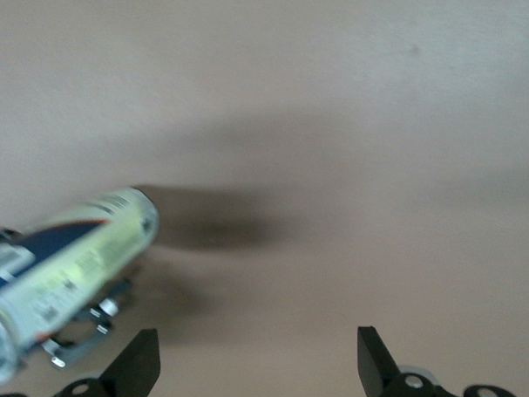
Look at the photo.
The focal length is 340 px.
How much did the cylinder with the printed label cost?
The photo doesn't show its price, so I can't tell.
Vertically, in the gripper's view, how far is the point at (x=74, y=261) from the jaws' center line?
Up: 8 millimetres
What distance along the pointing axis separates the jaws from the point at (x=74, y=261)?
103 millimetres
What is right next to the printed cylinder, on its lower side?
A shiny metal, ring-shaped object
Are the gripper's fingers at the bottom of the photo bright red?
No, they're black
